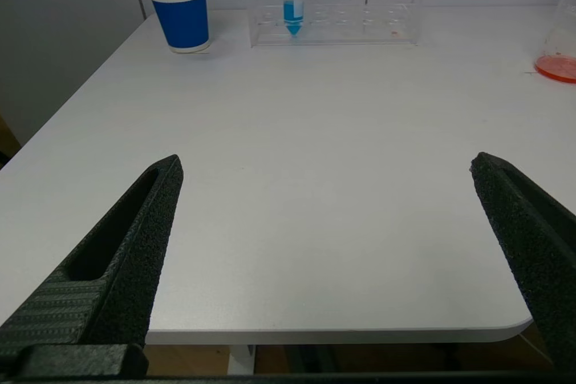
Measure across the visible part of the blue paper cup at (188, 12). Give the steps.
Physical span ≈ 6.4 cm
Endpoints: (157, 14), (206, 11)
Span in the image = sqrt((206 - 157)^2 + (14 - 11)^2) = 49 px
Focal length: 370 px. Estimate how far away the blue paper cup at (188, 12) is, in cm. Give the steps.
Distance from the camera = focal length * physical span / span in the image = 370 * 6.4 / 49 = 48.3 cm
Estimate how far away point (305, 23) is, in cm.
54.2
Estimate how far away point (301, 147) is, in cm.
35.1
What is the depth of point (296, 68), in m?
0.47
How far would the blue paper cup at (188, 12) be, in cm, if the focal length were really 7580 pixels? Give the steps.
Distance from the camera = focal length * physical span / span in the image = 7580 * 6.4 / 49 = 990.0 cm
